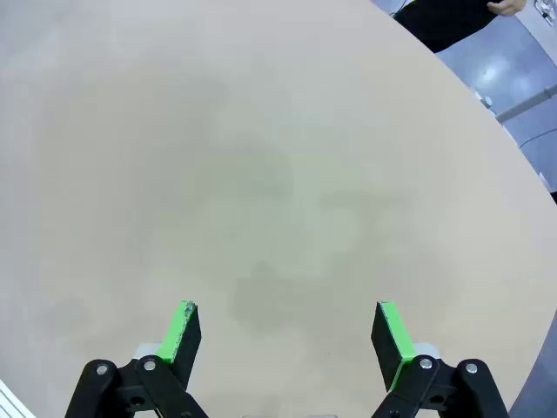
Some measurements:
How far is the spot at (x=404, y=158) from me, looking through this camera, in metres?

That's 0.287 metres.

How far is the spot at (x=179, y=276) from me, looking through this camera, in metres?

That's 0.238 metres.

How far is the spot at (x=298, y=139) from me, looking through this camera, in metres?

That's 0.270 metres.

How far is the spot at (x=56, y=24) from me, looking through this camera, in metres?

That's 0.244 metres.

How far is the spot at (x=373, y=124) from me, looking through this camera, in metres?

That's 0.287 metres.

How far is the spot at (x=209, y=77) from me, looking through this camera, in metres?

That's 0.265 metres.

